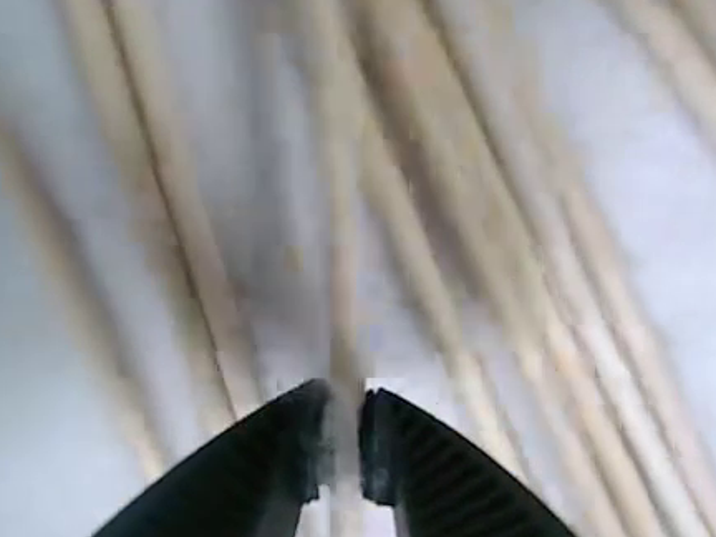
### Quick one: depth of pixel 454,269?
0.14 m

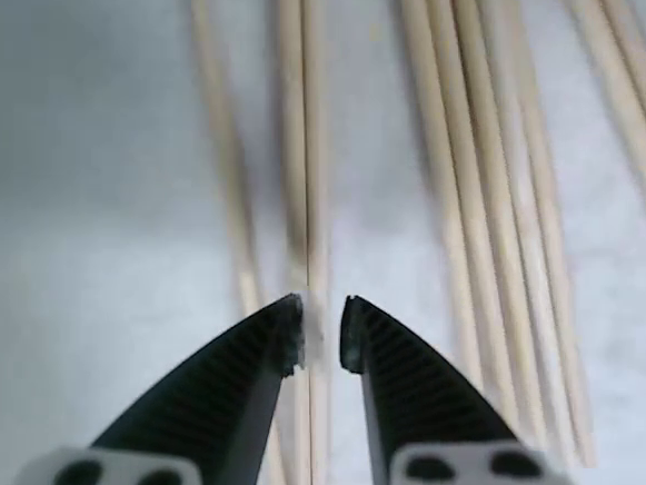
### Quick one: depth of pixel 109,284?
0.17 m

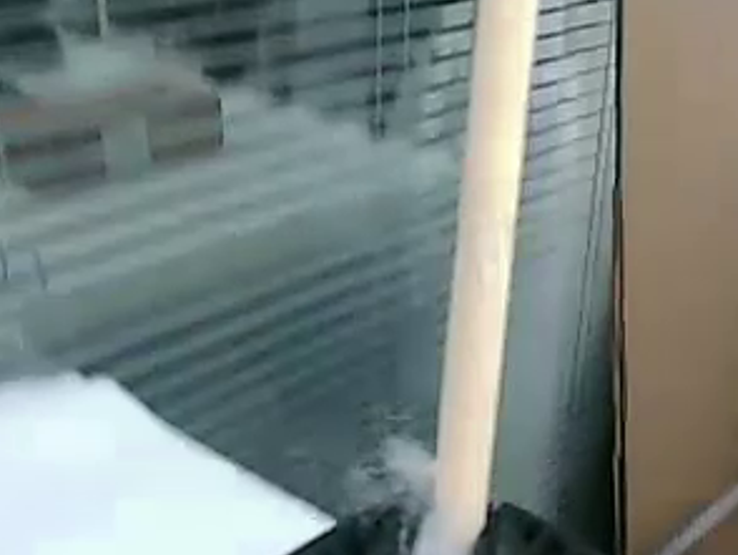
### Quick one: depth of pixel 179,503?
0.61 m

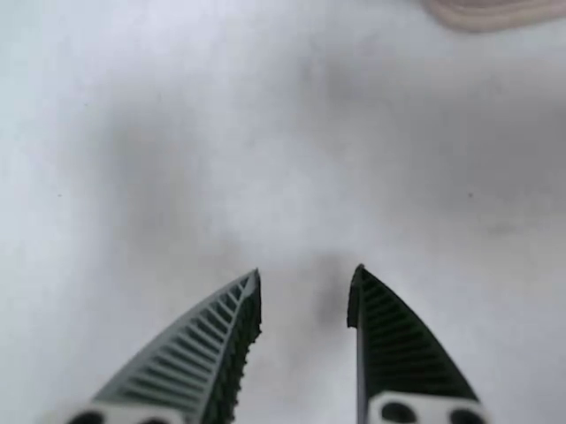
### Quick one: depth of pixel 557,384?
0.13 m

